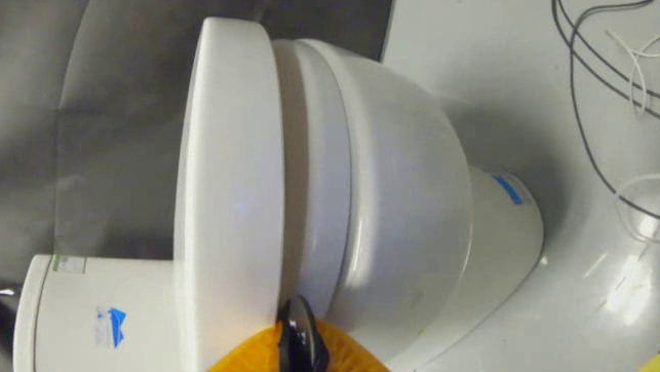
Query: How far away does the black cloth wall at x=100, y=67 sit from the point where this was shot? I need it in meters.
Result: It's 0.480m away.
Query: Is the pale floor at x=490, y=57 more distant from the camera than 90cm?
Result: no
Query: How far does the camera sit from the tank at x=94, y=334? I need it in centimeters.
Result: Its depth is about 33.8cm.
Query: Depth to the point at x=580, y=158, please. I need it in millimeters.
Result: Looks like 320mm.
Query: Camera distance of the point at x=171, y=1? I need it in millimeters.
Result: Somewhere near 481mm.
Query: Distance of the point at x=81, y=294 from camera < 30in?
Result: yes
